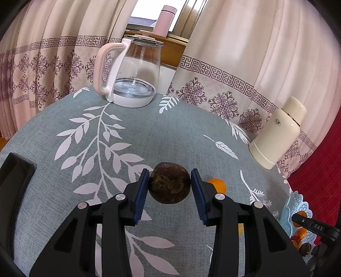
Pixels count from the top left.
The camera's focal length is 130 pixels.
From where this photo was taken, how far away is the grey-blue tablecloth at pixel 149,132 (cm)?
Roughly 27.2 cm from the viewpoint.
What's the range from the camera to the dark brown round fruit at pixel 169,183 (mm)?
Depth: 108 mm.
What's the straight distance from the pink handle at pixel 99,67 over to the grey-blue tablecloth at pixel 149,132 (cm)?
Looks like 18.4 cm.
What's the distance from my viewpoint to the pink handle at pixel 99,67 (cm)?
I'd estimate 22.2 cm.
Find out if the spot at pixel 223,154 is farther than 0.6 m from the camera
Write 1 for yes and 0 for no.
0
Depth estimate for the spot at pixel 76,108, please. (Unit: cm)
23.8 cm from the camera.
